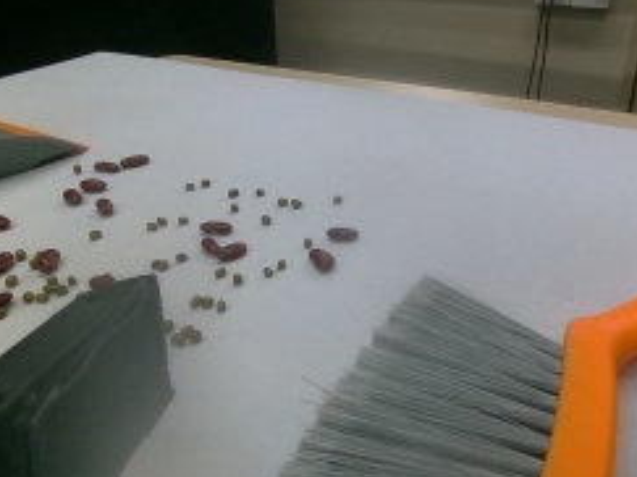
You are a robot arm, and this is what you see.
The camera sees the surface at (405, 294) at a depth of 9.0 inches.
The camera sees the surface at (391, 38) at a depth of 61.9 inches.
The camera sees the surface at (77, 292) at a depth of 9.9 inches.
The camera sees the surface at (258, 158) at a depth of 14.6 inches.
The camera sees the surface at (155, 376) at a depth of 3.3 inches.
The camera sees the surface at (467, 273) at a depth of 9.4 inches.
